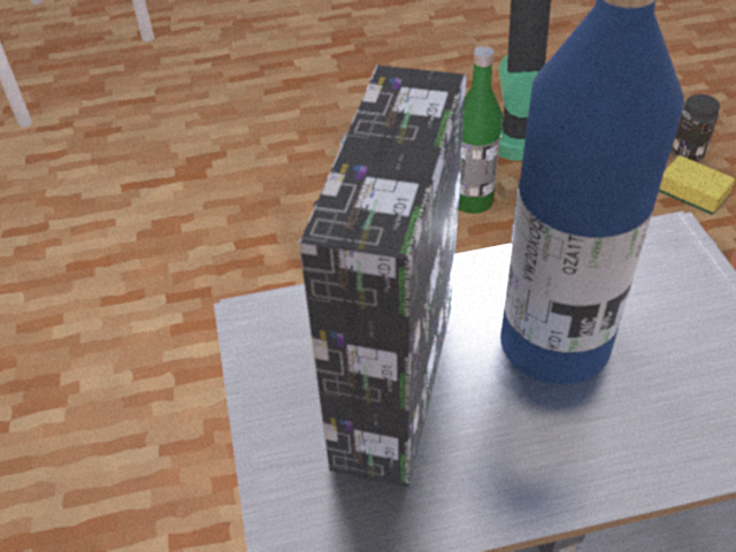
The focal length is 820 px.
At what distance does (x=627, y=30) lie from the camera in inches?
17.34

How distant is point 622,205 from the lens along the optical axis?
49.6cm

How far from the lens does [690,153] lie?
150.5cm

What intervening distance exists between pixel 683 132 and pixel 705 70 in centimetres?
32.8

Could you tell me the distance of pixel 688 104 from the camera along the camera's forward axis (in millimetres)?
1460

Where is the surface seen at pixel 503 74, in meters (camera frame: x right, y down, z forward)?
(0.243, -0.364, 1.477)

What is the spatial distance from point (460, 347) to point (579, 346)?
10.0 centimetres

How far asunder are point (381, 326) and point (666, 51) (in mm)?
220

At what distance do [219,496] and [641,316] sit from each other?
2.119 feet

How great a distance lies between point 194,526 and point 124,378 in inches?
10.93

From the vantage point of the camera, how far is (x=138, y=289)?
1.352 metres

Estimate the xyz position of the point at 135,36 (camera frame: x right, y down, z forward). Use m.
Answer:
(-0.550, -0.566, 1.918)

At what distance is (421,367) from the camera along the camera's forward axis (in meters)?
0.530

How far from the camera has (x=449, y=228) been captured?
56.2cm

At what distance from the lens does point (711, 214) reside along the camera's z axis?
1.425 meters

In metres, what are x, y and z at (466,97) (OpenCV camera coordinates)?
(0.158, -0.287, 1.315)

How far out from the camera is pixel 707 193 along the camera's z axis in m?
1.407
